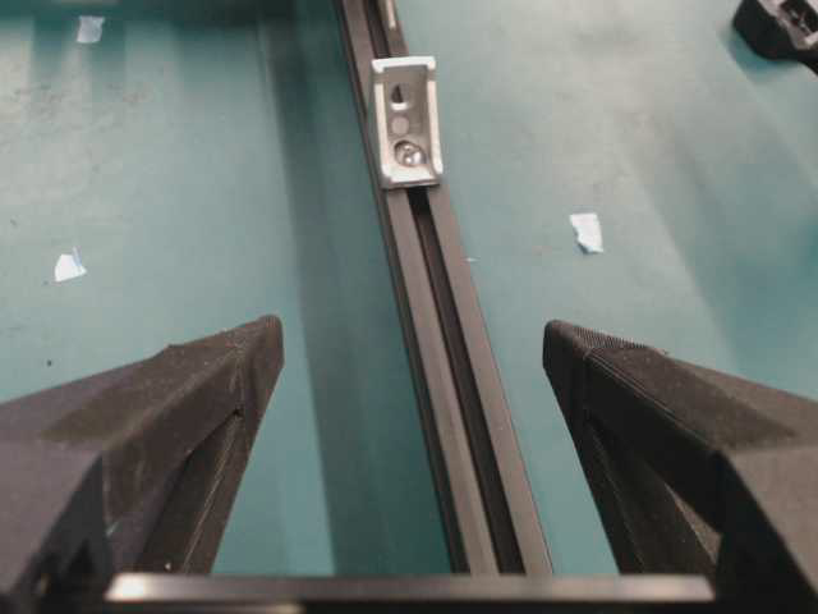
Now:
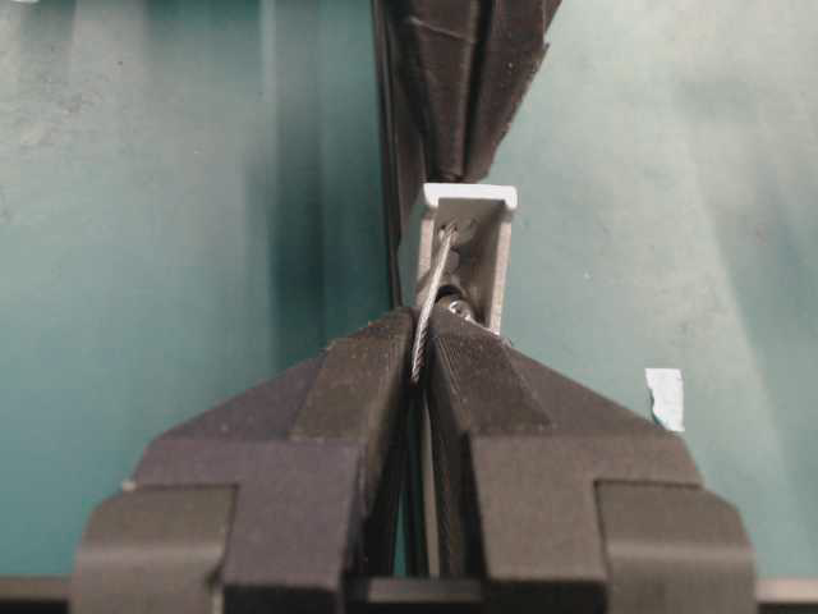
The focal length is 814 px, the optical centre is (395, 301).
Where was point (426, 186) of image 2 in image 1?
[374, 62]
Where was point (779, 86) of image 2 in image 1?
[653, 29]
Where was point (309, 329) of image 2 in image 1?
[318, 214]
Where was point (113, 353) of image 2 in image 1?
[181, 242]
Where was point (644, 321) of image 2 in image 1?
[565, 186]
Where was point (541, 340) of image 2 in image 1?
[488, 205]
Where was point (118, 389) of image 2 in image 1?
[187, 262]
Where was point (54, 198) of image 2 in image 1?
[127, 155]
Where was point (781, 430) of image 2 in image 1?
[680, 244]
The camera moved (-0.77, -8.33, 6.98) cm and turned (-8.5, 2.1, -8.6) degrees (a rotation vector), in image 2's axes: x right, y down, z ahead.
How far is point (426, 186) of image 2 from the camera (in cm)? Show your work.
Match in image 1: (374, 62)
Lens distortion: small
Without the rotation = (374, 62) rotated by (8.5, -2.1, 8.6) degrees = (390, -79)
Disparity in y = -79 − 186 = -265 px
Pixels from centre = -79 − 301 = -380 px
Depth = (focal length × move down − pixels from centre × move ahead) ÷ disparity = (814 × (-8.33) − (-380) × 6.98) ÷ (-265) = (-6780.62 − (-2652.4)) ÷ (-265) = -4128.22 ÷ (-265) = 15.6 cm
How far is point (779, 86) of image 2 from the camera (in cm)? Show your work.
Match in image 1: (653, 29)
Lens distortion: small
Without the rotation = (653, 29) rotated by (8.5, -2.1, 8.6) degrees = (684, -66)
Disparity in y = -66 − 86 = -152 px
Pixels from centre = -66 − 301 = -367 px
Depth = (focal length × move down − pixels from centre × move ahead) ÷ disparity = (814 × (-8.33) − (-367) × 6.98) ÷ (-152) = (-6780.62 − (-2561.66)) ÷ (-152) = -4218.96 ÷ (-152) = 27.8 cm
